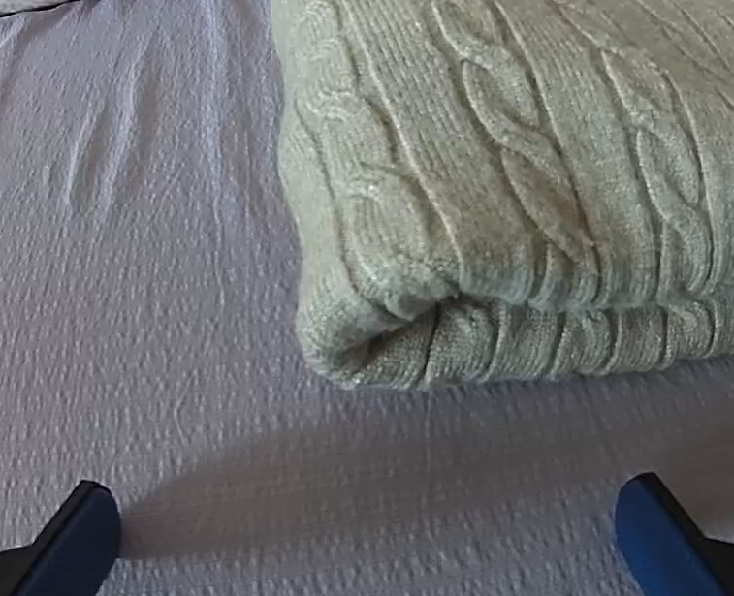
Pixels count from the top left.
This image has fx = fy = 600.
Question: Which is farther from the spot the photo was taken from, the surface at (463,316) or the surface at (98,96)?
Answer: the surface at (98,96)

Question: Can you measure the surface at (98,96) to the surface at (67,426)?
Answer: 139 millimeters

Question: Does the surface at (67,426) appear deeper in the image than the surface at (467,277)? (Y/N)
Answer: Y

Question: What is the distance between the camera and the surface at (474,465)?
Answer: 117 millimeters

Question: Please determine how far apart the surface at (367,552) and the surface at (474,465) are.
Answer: 28 millimeters

